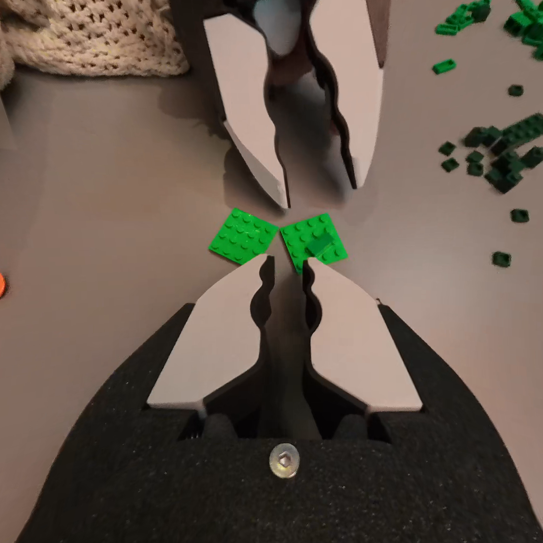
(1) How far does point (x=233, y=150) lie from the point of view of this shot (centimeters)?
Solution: 19.0 cm
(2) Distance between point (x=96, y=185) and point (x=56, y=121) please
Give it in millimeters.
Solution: 71 mm
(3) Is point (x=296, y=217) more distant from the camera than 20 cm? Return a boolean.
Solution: false
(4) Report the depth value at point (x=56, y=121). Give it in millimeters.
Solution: 211 mm
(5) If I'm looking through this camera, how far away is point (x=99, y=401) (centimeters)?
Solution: 6.5 cm
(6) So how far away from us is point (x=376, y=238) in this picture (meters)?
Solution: 0.159 m
